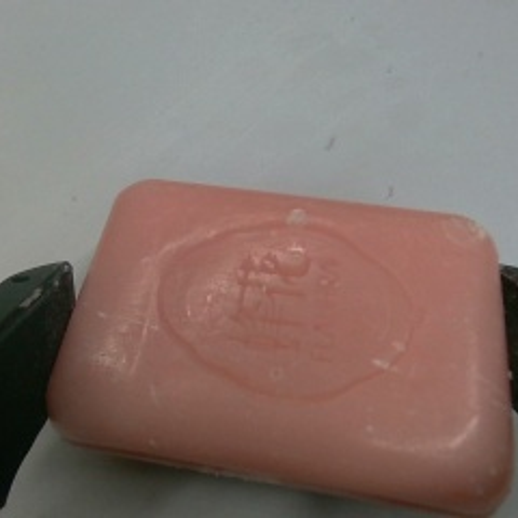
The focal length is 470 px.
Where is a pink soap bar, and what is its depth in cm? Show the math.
Pixel: (283, 337)
Endpoints: (80, 302), (506, 373)
Span in pixels = √((506 − 80)² + (373 − 302)²) = 432 px
Actual span ≈ 7.0 cm
Distance from the camera = focal length × actual span ÷ span in pixels = 470 × 7.0 ÷ 432 = 7.6 cm
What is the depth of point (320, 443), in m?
0.068
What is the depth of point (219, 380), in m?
0.072
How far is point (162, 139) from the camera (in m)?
0.136
